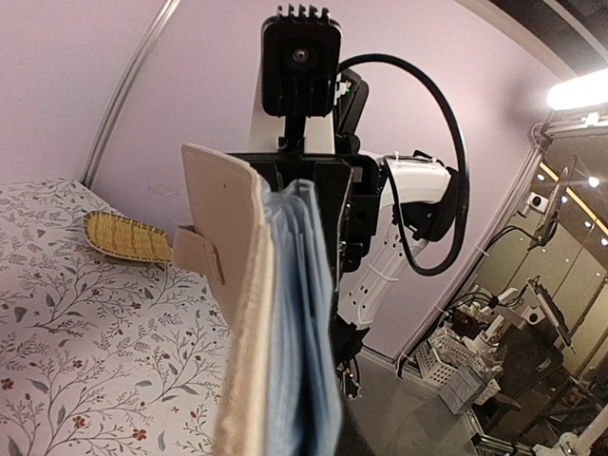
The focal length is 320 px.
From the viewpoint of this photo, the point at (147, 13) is 667 millimetres away.
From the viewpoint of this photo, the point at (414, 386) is 742 millimetres away.
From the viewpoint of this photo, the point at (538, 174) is 669 millimetres away.
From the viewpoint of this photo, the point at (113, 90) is 734 millimetres away.
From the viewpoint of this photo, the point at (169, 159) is 785 millimetres away.
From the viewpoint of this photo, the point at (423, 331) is 775 millimetres away.
